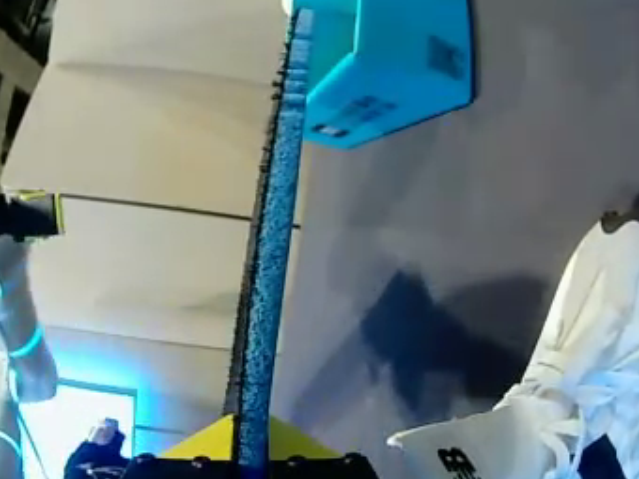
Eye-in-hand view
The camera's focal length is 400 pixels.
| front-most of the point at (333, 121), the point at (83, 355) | The point at (333, 121) |
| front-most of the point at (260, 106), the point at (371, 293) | The point at (371, 293) |
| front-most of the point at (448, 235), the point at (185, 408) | The point at (448, 235) |
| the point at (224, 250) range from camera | 6 ft |
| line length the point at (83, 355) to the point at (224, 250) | 3 ft |
